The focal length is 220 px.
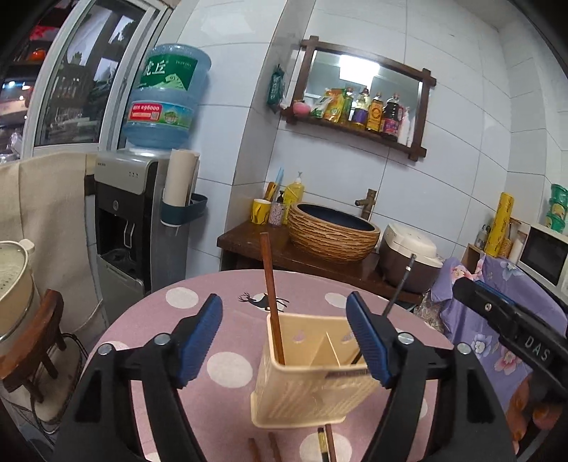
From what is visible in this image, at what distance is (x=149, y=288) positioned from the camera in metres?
0.665

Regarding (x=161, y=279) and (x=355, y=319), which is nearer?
(x=355, y=319)

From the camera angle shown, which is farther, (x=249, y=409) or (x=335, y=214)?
(x=335, y=214)

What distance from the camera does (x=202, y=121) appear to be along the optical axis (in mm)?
710

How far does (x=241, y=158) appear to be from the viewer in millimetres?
760

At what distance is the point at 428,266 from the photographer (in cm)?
60.2

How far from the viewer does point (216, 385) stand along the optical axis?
24.5 centimetres

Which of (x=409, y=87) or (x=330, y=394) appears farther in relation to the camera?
(x=409, y=87)

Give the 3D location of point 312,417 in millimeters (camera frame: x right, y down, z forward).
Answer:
(34, 220, 200)

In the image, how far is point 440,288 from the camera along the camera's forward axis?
639 millimetres

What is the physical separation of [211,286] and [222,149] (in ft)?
1.679

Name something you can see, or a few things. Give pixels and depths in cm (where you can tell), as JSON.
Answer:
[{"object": "pink polka-dot table", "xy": [220, 370], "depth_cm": 27.2}, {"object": "black chopstick", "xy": [397, 291], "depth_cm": 22.9}, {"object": "brown chopstick", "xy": [271, 302], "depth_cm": 19.4}, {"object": "water dispenser", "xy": [131, 220]}, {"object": "cream plastic utensil holder", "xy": [305, 387], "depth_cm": 16.0}]

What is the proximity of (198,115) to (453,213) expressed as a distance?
1.360m

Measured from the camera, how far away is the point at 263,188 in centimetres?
112.4

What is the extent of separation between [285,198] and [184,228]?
49.9cm

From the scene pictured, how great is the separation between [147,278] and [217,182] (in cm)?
43.4

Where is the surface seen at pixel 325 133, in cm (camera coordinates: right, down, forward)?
(20.7, -53.1, 100.3)

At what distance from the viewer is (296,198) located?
3.466 feet
